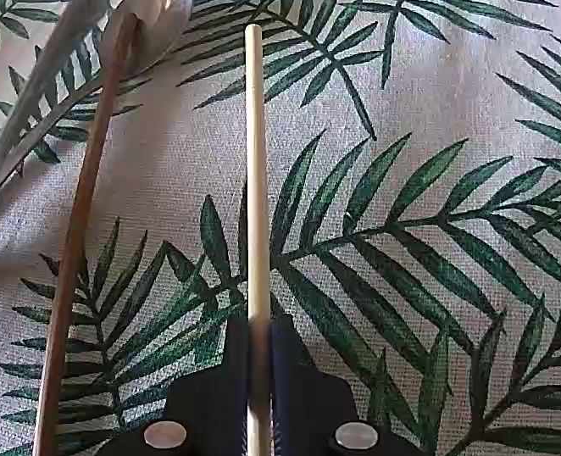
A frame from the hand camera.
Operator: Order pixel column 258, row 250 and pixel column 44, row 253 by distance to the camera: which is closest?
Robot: pixel column 258, row 250
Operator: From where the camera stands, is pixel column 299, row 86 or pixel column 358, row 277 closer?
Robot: pixel column 358, row 277
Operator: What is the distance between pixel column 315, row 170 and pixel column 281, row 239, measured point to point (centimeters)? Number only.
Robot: 2.5
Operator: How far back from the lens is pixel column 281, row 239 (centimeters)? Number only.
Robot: 14.7
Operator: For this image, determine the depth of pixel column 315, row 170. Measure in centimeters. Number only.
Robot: 15.7
